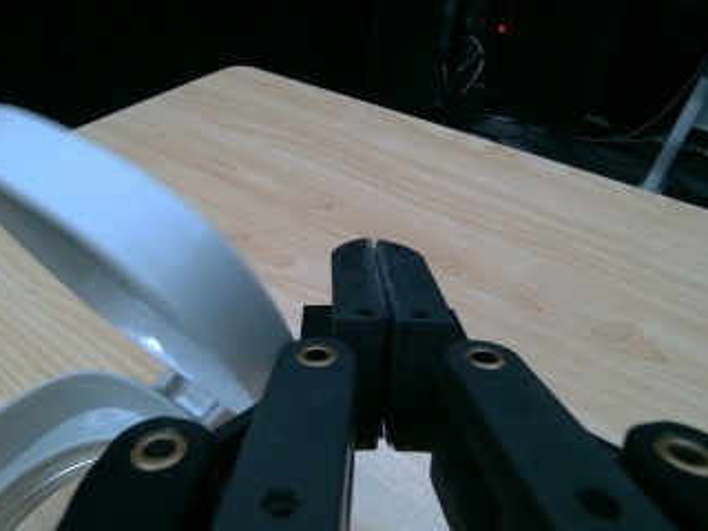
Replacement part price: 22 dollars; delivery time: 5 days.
The point at (547, 253) is how far from the camera?

33.6 centimetres

How far is the point at (215, 162) from me, looking through this camera?

40.7 centimetres

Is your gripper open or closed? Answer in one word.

Closed

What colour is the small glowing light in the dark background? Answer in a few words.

It's red

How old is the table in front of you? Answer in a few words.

Can't tell from the photo

Find the depth of the point at (408, 505).

21.0 centimetres

closer to camera: the point at (587, 255) or the open lid near (109, 246)?

The open lid near (109, 246)

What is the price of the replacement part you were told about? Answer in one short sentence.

The replacement part costs 22 dollars.

